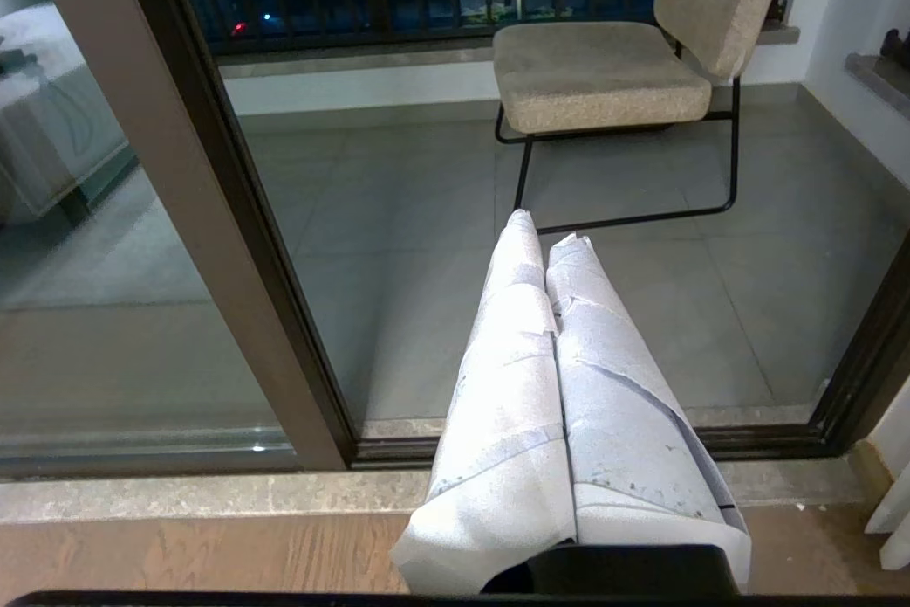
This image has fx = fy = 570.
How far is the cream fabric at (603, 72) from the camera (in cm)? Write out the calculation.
Physical size ≈ 52.0 cm
Endpoints: (497, 81), (687, 66)
Size in pixels = √((687 - 497)² + (81 - 66)²) = 191 px
Distance = focal length · physical size / size in pixels = 570 · 52.0 / 191 = 155.2 cm
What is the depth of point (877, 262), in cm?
151.8
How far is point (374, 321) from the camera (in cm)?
146.7
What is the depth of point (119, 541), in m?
1.029
